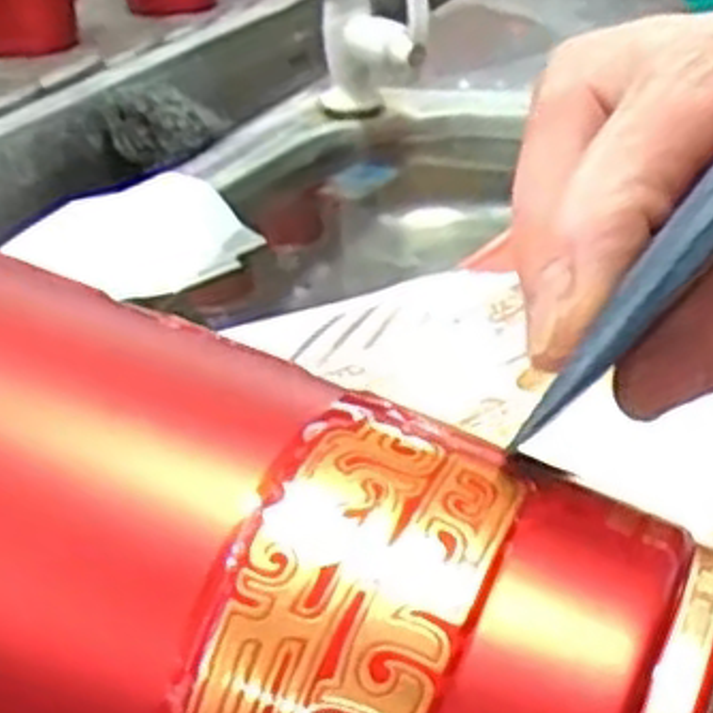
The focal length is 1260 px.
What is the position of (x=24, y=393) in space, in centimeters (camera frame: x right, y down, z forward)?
(-5.0, 0.6, 19.7)

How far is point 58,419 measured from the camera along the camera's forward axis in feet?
0.639

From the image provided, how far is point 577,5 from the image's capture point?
1.230 metres

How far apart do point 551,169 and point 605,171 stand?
0.027 meters

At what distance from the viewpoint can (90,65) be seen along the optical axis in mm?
877

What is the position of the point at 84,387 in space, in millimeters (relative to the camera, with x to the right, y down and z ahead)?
(-42, 5, 199)

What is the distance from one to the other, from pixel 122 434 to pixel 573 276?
71 mm

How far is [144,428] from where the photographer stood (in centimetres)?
19.5

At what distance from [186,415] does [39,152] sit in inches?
22.19

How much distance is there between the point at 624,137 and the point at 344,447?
0.063m

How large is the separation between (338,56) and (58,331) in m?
0.652

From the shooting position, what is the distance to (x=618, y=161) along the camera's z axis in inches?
7.37

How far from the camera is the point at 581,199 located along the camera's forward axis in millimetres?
187

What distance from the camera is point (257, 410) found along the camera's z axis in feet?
0.632

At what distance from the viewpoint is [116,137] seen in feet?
2.591

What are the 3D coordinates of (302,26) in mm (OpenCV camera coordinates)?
(-41, -260, 1057)

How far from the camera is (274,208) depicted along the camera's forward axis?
2.492 feet
